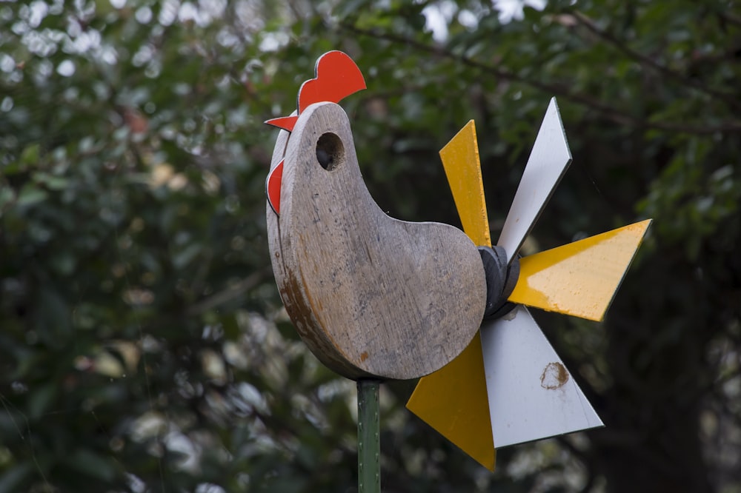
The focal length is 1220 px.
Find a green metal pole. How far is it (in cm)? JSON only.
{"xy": [368, 437], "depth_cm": 81.7}
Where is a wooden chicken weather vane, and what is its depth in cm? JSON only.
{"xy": [433, 282], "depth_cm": 82.5}
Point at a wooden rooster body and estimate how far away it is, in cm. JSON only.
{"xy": [364, 262], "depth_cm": 79.6}
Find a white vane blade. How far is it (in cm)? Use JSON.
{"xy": [537, 180], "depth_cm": 87.8}
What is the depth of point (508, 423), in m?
0.875
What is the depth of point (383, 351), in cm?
79.6
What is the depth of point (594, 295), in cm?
84.8
